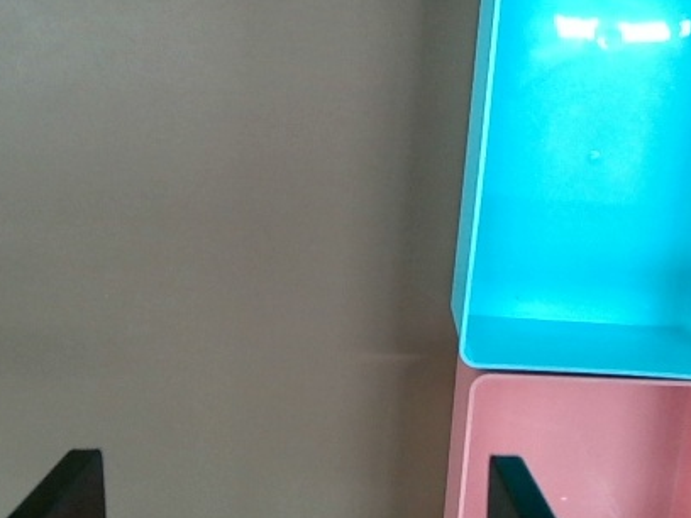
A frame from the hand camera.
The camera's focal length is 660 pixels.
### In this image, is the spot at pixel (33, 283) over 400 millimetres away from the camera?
Yes

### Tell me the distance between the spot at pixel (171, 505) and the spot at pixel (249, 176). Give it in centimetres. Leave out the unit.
32.7

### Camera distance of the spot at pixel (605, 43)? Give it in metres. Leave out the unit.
0.544

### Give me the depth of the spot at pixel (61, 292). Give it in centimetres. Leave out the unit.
58.9

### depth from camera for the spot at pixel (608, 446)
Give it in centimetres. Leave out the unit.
62.3

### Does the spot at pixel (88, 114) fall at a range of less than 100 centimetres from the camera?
Yes

